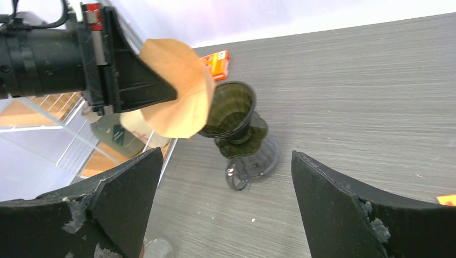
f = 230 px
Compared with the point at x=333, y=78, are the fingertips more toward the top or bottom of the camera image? bottom
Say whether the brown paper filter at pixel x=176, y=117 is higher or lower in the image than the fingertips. higher
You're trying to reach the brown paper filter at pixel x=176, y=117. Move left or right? left
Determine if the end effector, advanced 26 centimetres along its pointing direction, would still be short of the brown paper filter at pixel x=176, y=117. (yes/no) no
